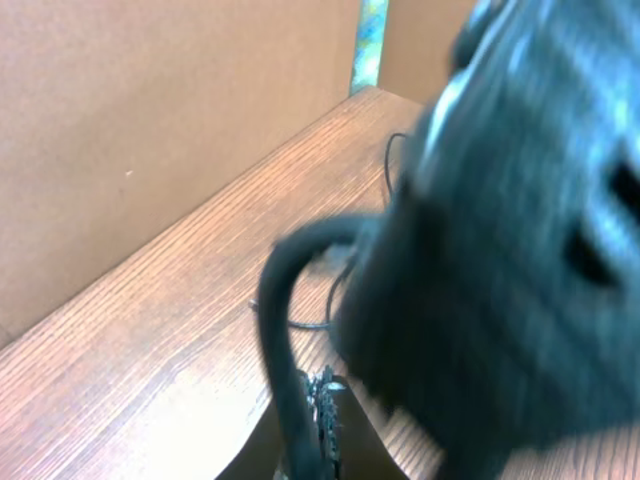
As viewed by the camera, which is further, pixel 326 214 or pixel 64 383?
pixel 326 214

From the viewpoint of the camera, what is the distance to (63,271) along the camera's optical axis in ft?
1.635

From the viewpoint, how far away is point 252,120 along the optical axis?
64.5 cm

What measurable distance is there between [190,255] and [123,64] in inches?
9.50

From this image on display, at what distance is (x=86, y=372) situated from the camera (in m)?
0.460

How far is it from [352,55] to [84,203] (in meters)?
0.535

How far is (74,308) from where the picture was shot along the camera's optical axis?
0.512m

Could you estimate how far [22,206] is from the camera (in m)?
0.424

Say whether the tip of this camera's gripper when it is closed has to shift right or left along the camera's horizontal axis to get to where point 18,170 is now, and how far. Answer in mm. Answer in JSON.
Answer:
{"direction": "left", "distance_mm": 283}

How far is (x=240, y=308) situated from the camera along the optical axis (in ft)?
1.713

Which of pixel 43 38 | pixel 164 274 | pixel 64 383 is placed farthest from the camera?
pixel 164 274

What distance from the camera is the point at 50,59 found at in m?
0.382

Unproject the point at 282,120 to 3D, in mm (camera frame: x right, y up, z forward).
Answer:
(-62, 194, 705)

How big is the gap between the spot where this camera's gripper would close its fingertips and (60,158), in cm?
44.3

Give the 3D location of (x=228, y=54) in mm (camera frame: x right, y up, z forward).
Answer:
(-115, 234, 544)

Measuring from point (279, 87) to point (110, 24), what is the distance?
285mm

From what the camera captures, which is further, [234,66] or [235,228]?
[235,228]

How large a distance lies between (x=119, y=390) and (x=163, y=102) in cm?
32.2

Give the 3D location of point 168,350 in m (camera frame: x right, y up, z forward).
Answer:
(-0.169, -0.123, 0.483)

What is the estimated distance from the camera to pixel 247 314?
517 millimetres

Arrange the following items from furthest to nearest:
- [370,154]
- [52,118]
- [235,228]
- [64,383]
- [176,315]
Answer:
[370,154]
[235,228]
[176,315]
[64,383]
[52,118]

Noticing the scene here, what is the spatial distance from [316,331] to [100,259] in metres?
0.281

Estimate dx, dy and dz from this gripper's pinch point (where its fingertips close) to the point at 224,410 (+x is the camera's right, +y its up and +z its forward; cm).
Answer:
(-9.7, -14.0, 34.6)

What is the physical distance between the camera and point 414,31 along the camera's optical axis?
0.767 meters

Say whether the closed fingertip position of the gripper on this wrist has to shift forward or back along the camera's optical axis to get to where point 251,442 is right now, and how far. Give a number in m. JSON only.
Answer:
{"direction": "back", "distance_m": 0.031}

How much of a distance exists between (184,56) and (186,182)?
16.6 cm
